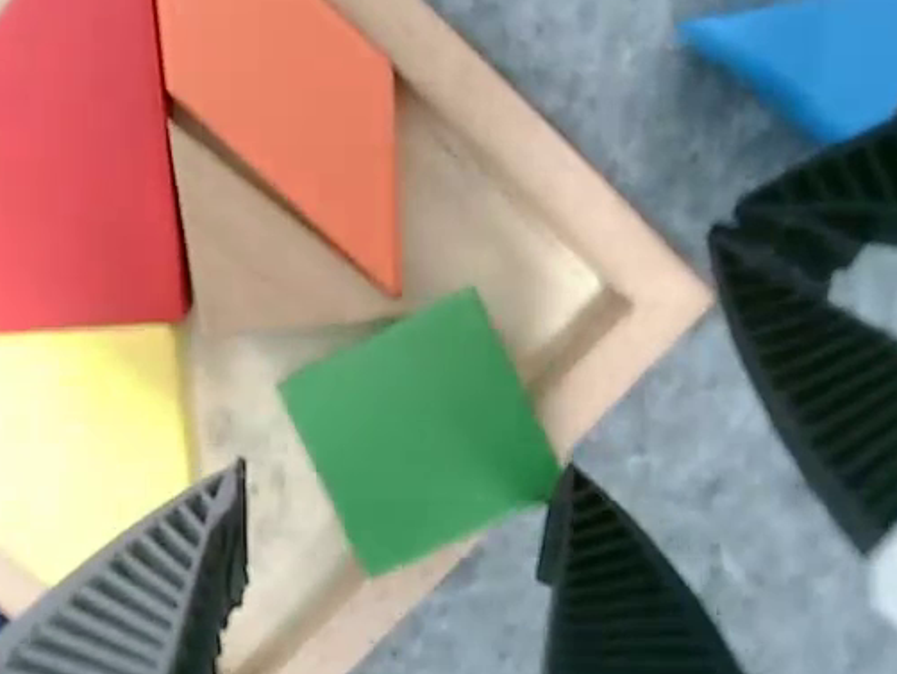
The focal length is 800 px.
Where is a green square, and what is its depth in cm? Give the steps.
Position in the image: (426, 442)
Edge pixels: (321, 481), (523, 385)
Apparent size = √((523 − 321)² + (481 − 385)²) = 224 px
Physical size ≈ 3.6 cm
Distance = focal length × physical size / apparent size = 800 × 3.6 / 224 = 12.9 cm
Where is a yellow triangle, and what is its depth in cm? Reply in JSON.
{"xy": [45, 437], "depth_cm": 13.7}
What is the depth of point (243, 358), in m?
0.141
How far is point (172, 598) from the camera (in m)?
0.093
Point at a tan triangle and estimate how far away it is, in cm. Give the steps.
Position in the image: (263, 272)
Edge pixels: (199, 320), (289, 212)
Apparent size = √((289 − 199)² + (320 − 212)²) = 141 px
Physical size ≈ 2.3 cm
Distance = focal length × physical size / apparent size = 800 × 2.3 / 141 = 13.0 cm
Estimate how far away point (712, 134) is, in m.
0.133
